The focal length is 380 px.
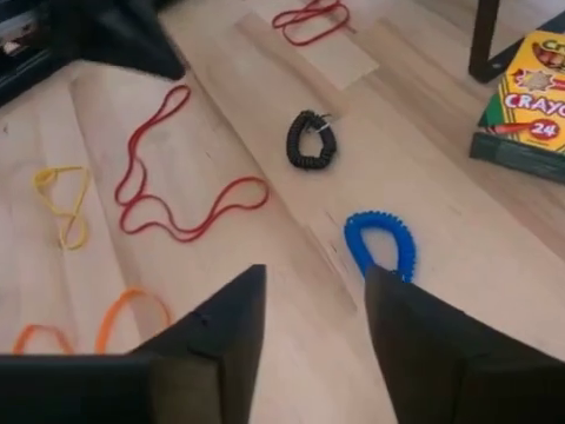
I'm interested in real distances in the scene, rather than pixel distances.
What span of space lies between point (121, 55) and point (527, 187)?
27.9cm

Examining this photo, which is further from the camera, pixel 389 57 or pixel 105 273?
pixel 389 57

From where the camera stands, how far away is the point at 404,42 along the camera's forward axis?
1.080 feet

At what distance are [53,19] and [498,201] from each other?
299 mm

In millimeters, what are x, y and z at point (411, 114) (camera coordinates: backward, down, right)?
(-290, -74, 99)

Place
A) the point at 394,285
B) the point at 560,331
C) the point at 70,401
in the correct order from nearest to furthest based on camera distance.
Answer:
the point at 70,401 < the point at 394,285 < the point at 560,331

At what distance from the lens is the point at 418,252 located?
0.238 meters

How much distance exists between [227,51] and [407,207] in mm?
262

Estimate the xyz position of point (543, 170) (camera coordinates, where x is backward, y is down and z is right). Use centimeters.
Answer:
(-23.0, -2.5, 15.9)

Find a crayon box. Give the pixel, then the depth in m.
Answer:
(559, 106), 0.227 m

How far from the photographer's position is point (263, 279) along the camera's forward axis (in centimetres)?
9.7

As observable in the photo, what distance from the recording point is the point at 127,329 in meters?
0.275

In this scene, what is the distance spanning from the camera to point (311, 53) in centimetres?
35.9

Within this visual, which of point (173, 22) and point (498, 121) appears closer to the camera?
point (498, 121)

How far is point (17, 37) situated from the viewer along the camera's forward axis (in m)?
0.231

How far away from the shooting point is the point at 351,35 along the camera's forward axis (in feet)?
1.161

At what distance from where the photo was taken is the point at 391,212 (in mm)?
257

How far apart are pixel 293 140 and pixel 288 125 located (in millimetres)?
25
